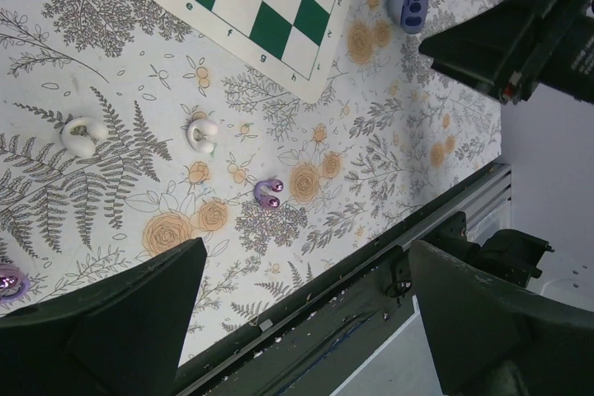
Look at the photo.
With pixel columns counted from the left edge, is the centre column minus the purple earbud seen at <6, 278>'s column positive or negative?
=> positive
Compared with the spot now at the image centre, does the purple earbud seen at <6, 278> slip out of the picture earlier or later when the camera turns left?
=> later
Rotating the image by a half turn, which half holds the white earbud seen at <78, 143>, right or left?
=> right
